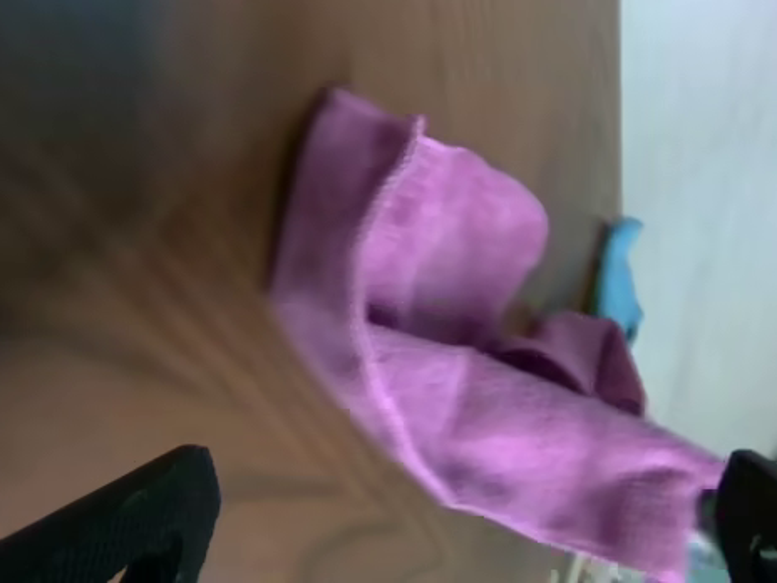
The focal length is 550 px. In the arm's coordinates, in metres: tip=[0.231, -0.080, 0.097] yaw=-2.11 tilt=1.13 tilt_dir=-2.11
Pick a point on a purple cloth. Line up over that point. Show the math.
Purple cloth: at (503, 416)
Where the gripper would land: (67, 327)
Gap right in the image ≈ 0.116 m
Gap up in the image ≈ -0.085 m
Image right, in the arm's axes = (cos(yaw), sin(yaw)) = (cos(-2.11), sin(-2.11)) = (-0.513, -0.858)
Image up, in the arm's axes = (-sin(yaw), cos(yaw)) = (0.858, -0.513)
Move = gap right × image right + gap up × image up = 0.116 × (-0.513, -0.858) + (-0.085) × (0.858, -0.513) = (-0.132, -0.056) m
New position = tip + move = (0.231, -0.080) + (-0.132, -0.056) = (0.099, -0.136) m
Length of the move = √((-0.132)² + (-0.056)²) = 0.143 m
Lined up before the move (within 0.02 m)? 0.143 ≥ 0.02, so no
